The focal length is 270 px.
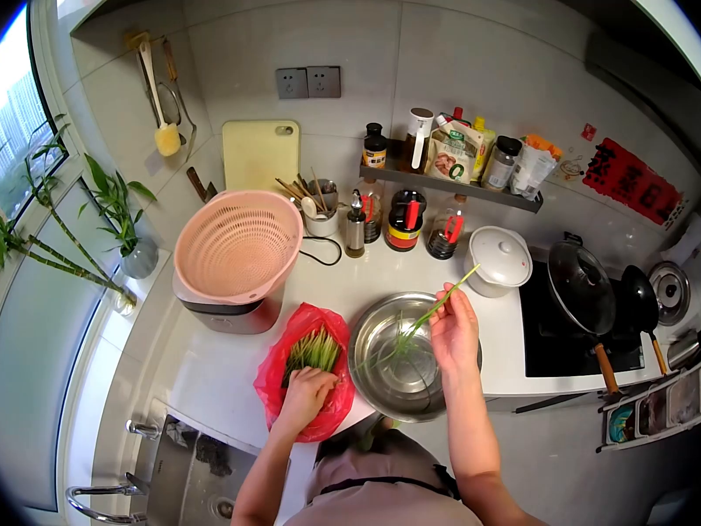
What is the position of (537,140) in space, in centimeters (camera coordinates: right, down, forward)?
(47.2, -30.9, 50.9)

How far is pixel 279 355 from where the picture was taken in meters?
0.637

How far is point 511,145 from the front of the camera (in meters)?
0.517

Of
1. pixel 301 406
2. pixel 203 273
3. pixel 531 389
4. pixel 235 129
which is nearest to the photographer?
pixel 301 406

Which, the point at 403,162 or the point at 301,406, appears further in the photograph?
the point at 403,162

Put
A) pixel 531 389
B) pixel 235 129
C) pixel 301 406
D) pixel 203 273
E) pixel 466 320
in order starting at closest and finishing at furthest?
pixel 466 320 < pixel 301 406 < pixel 203 273 < pixel 531 389 < pixel 235 129

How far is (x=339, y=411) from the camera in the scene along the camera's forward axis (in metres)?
0.513

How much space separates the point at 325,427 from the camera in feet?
1.588

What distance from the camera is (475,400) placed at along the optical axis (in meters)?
0.334

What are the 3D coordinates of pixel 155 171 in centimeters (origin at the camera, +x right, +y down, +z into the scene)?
(-51.1, -23.8, 53.9)

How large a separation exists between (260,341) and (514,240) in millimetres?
801

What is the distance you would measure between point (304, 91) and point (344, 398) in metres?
0.755

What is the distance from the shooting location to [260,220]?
0.563 m

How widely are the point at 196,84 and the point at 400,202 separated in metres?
0.740

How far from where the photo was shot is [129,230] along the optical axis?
0.541m

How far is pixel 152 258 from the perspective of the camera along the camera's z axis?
60.6 cm

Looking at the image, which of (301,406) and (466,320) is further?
(301,406)

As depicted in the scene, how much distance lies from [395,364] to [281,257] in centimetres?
39.2

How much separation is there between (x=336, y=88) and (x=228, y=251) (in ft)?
1.549

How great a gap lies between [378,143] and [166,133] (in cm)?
50.1

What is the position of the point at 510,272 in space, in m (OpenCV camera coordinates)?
(0.452, 0.029, 0.668)

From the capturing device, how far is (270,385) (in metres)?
0.566

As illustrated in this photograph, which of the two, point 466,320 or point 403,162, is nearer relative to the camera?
point 466,320
